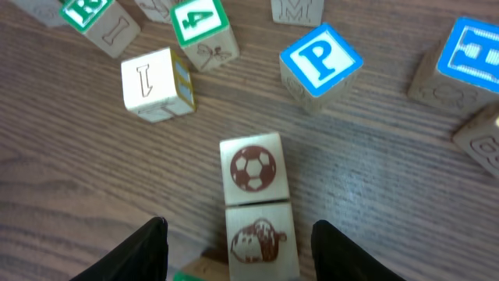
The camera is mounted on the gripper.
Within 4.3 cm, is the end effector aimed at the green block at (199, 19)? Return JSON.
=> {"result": false}
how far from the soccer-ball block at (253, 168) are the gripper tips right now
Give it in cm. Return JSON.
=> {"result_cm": 3.1}
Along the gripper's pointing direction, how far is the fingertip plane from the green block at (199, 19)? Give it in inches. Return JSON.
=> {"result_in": 3.3}
